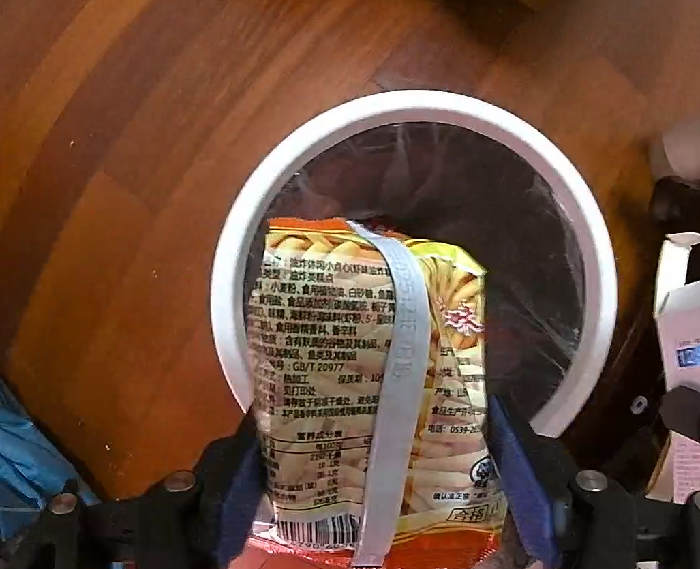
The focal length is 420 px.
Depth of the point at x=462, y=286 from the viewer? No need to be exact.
about 11 cm
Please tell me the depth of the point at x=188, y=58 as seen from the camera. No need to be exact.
about 46 cm
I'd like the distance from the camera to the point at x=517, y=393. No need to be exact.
about 27 cm
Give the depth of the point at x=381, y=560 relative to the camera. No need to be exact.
about 10 cm
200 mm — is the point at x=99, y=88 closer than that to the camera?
nope
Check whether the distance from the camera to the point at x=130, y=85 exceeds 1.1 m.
nope
